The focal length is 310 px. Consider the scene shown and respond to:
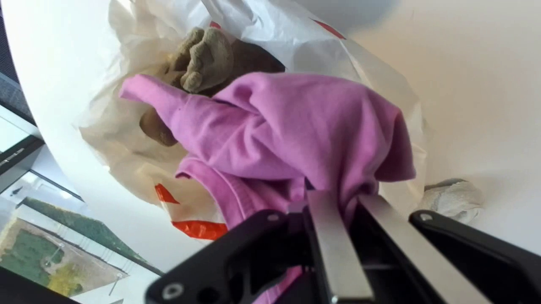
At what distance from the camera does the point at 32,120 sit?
4.077 ft

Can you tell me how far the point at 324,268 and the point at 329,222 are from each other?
0.079 feet

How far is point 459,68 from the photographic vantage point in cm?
41.2

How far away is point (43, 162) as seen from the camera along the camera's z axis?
4.346ft

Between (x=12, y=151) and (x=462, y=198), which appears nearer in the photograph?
(x=462, y=198)

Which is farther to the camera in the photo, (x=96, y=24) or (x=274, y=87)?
(x=96, y=24)

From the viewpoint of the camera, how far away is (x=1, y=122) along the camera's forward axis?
1.23 m

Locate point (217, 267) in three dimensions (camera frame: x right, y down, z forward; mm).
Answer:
(-16, 32, 88)

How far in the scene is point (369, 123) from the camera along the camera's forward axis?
0.13 m

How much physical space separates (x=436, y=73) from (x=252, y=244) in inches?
16.20

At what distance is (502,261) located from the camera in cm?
9.8

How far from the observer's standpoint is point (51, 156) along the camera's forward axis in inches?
51.54

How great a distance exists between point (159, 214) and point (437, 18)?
0.50 metres

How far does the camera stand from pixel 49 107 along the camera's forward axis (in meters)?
0.43

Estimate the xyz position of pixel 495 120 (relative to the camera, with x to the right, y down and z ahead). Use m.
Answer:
(0.323, -0.048, 0.448)

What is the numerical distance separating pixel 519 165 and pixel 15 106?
5.215 feet

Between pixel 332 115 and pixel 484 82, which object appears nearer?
pixel 332 115

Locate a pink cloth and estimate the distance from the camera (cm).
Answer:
[291,127], 13.2 cm
